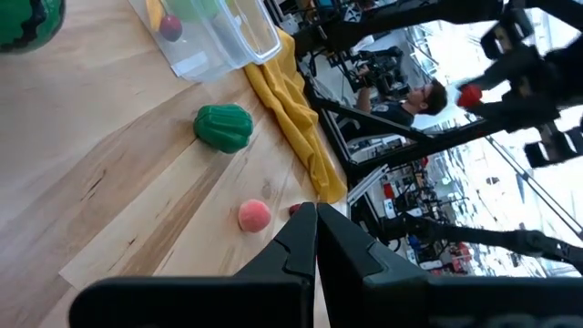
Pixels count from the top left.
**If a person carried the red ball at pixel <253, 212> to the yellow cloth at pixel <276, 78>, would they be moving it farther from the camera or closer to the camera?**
Farther.

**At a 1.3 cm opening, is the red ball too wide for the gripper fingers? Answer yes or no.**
Yes.

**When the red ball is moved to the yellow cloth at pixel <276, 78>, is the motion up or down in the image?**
Up.

